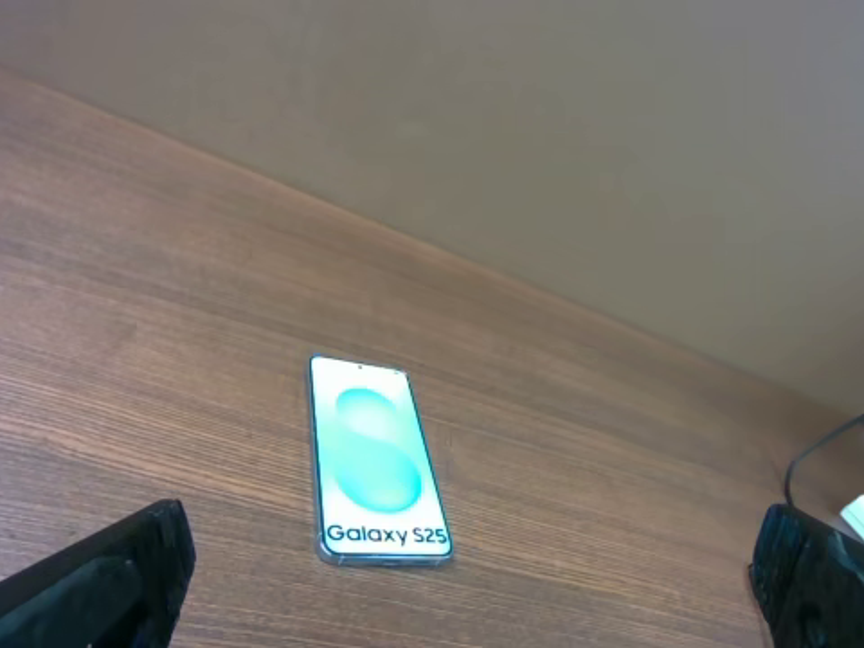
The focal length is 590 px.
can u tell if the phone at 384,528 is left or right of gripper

Left.

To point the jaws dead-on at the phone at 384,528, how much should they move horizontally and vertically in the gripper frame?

Left by 5.0 centimetres; down by 15.1 centimetres.

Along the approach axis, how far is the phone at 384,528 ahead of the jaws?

15.0 centimetres.

